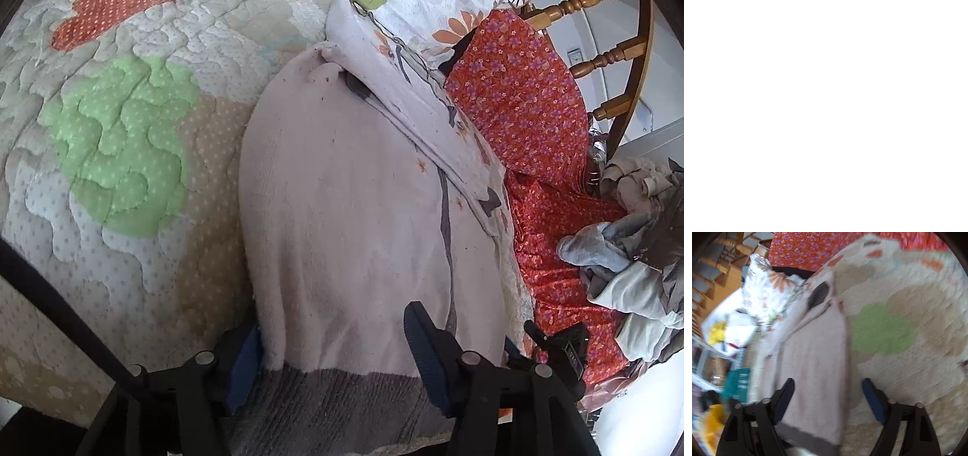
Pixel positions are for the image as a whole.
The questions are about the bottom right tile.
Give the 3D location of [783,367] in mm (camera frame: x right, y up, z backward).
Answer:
(-115, -45, -256)

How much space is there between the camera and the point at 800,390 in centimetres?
18.6

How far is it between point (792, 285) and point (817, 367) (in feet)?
1.618

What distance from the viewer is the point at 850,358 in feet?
0.467

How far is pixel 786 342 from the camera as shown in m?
0.299

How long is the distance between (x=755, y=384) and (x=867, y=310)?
23.80 inches

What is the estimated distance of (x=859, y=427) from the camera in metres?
0.098

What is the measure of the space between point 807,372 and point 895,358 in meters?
0.147

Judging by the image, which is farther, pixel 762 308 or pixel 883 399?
pixel 762 308

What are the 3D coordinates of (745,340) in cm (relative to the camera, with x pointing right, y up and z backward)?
(-74.5, 9.5, -74.4)

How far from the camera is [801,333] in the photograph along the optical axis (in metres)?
0.257

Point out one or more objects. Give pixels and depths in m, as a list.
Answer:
- quilt [899, 370]: 0.095 m

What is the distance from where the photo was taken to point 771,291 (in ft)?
1.448

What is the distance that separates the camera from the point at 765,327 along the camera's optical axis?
2.000 ft

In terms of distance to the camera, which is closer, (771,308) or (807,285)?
(807,285)

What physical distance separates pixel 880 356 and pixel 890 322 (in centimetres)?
5.1

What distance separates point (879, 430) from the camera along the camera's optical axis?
0.268 feet

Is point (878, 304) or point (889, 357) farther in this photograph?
point (878, 304)
